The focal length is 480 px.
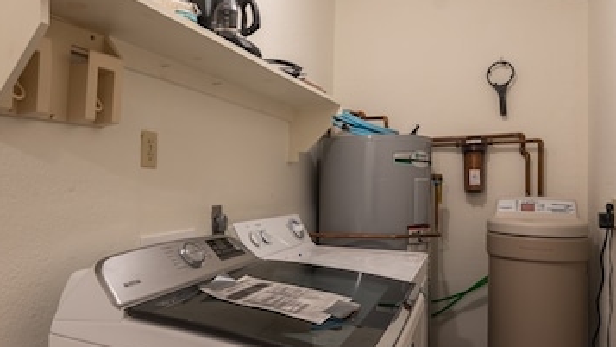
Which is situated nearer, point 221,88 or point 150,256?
point 150,256

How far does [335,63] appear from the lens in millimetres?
3204

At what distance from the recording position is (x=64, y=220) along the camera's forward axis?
1.10 m

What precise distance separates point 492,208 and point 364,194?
37.4 inches

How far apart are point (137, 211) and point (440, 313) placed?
2230 mm

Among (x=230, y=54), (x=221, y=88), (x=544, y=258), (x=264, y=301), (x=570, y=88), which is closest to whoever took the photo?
(x=264, y=301)

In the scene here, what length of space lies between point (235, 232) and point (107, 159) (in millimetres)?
537

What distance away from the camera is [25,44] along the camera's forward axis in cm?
81

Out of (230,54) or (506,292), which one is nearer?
(230,54)

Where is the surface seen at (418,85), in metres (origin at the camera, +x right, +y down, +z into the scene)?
(0.66, -0.54, 3.09)

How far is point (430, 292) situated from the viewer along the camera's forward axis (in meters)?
3.01

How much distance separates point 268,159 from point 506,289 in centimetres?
127

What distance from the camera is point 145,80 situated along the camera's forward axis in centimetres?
136

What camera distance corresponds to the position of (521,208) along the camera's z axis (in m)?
2.58

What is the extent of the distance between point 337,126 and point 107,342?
1.82 metres

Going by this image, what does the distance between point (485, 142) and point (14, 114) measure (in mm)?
2566

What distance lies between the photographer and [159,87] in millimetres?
1420

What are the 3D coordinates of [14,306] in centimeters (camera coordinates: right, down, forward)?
(-65, 29, 97)

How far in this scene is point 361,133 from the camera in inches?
100

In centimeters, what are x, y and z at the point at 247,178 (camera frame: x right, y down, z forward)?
(-26, 2, 196)

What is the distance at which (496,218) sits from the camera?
8.20 ft

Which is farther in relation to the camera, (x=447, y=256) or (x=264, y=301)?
(x=447, y=256)

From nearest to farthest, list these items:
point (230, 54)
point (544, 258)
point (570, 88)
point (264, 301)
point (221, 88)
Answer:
point (264, 301)
point (230, 54)
point (221, 88)
point (544, 258)
point (570, 88)
